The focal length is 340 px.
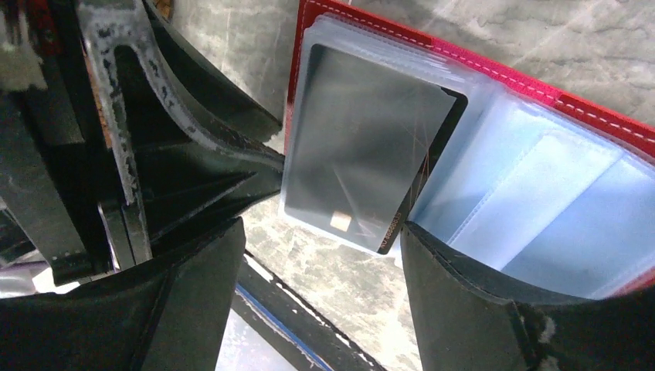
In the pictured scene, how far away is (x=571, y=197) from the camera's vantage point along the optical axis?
0.105 m

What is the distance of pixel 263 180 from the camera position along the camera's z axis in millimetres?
149

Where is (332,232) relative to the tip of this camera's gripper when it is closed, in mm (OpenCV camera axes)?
(5, 4, 9)

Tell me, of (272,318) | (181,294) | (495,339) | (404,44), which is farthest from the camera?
(272,318)

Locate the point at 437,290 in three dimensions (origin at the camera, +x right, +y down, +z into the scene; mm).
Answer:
(30, 31, 96)

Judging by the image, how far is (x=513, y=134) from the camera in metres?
0.107

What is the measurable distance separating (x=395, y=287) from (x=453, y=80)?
130 mm

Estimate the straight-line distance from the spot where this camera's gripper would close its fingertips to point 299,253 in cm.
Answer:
9.9

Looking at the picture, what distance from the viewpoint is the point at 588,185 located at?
3.98 inches

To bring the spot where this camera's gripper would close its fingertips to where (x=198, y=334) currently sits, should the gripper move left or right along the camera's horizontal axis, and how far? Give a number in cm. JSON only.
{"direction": "left", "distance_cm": 3.5}

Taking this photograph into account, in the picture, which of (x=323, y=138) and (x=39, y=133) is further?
(x=323, y=138)

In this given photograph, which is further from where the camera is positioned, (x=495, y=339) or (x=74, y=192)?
(x=74, y=192)

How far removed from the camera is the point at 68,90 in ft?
0.249

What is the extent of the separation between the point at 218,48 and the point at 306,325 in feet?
0.745

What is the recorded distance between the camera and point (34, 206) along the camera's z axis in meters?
0.081

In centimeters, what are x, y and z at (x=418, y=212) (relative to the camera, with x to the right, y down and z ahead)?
(3.5, 1.2, 13.7)

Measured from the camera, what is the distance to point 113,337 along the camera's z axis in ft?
0.203

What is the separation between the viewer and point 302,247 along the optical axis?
0.234 m

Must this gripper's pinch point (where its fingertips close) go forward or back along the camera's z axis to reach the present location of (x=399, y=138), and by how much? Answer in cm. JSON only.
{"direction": "back", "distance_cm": 3.0}

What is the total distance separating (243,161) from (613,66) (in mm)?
121

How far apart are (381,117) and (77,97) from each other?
0.285 ft

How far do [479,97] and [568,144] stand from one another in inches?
1.17

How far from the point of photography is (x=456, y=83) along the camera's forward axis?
0.104 metres

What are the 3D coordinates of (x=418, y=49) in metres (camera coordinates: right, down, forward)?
(0.029, -0.046, 0.115)

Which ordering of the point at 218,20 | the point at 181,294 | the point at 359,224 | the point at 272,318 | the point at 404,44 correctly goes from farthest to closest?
1. the point at 272,318
2. the point at 218,20
3. the point at 359,224
4. the point at 404,44
5. the point at 181,294
